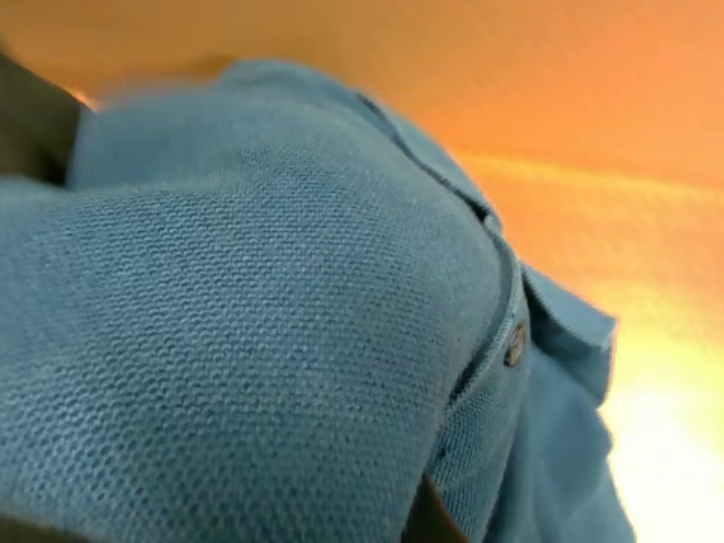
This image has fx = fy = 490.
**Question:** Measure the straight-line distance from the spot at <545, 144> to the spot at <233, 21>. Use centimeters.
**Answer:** 21.7cm.

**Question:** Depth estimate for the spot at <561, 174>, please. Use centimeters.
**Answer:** 35.4cm.

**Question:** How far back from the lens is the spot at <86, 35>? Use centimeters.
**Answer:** 23.6cm.

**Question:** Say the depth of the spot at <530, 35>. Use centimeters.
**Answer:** 24.7cm.

